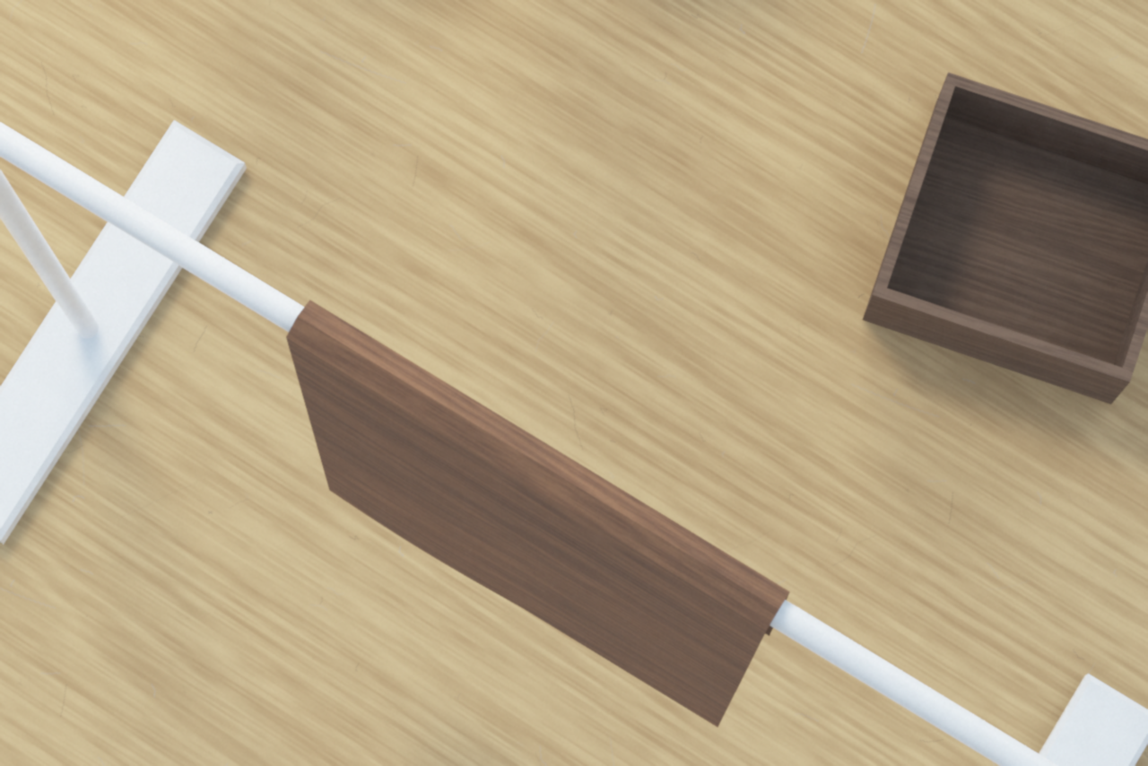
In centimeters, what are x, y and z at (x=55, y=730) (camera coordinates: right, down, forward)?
(-18.2, 12.2, 133.9)

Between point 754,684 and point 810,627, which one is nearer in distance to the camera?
point 810,627

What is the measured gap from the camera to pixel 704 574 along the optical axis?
1005mm

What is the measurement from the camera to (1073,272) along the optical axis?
1.365 m

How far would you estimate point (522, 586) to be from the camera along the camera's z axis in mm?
1202

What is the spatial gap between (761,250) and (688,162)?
0.042 meters

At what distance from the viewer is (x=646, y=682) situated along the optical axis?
124.5 centimetres

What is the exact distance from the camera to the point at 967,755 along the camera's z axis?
1338mm

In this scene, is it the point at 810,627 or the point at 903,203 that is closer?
the point at 810,627

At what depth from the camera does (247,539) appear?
1351 millimetres

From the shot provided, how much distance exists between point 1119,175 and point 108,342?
366mm

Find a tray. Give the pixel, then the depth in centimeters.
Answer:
(1022,241), 136.7 centimeters

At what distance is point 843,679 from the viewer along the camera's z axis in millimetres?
1343

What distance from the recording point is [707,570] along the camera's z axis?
1.004 metres

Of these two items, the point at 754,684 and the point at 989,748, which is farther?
the point at 754,684

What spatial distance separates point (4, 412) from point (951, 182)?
34.7 cm

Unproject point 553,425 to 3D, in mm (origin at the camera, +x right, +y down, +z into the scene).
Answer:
(-7, 15, 1358)

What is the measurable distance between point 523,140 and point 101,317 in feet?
0.538
